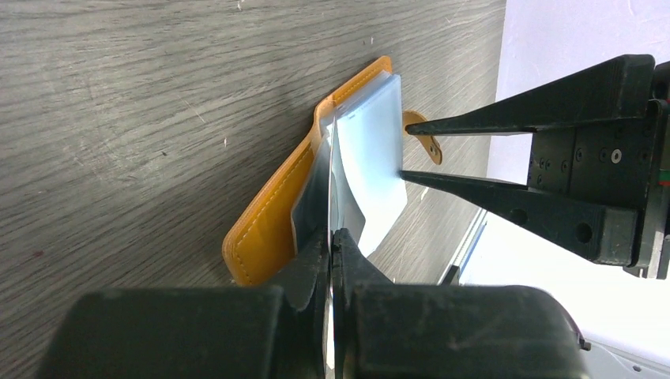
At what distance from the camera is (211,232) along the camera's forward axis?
0.12m

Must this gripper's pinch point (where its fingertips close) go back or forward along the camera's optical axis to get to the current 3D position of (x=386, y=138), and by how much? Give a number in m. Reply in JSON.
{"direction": "forward", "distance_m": 0.042}

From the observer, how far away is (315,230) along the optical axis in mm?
136

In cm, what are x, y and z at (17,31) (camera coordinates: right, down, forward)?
(-6.7, -3.4, 7.2)

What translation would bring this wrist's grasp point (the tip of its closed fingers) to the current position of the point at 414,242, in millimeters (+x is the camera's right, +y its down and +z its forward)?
(77, 30, 169)

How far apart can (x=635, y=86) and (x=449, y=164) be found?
251 mm

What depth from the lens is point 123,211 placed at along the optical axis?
0.318ft

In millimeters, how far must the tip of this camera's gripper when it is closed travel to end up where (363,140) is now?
51

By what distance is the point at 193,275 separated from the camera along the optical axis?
12.1cm

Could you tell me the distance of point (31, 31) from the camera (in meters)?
0.07

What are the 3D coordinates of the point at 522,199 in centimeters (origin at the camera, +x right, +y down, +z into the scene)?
(8.8, 0.4, 16.0)

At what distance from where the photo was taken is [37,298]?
0.08 meters

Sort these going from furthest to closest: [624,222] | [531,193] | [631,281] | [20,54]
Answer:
[631,281]
[531,193]
[624,222]
[20,54]

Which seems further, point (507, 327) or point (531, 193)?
point (531, 193)

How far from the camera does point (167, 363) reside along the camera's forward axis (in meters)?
0.03

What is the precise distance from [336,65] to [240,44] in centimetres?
6.0

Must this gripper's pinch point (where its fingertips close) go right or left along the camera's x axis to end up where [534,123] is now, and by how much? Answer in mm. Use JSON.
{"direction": "right", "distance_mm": 93}

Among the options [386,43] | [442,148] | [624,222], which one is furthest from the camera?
[442,148]

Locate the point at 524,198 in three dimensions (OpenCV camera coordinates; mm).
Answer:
(89, 3, 159)

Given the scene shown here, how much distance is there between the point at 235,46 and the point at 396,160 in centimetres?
12.0

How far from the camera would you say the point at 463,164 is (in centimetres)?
42.2

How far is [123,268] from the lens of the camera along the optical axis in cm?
10.0

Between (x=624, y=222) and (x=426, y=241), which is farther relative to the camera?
(x=426, y=241)

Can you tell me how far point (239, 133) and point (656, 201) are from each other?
15.3cm

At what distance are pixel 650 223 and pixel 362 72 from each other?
0.14 metres

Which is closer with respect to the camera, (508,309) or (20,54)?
(508,309)

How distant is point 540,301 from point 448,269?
0.46 m
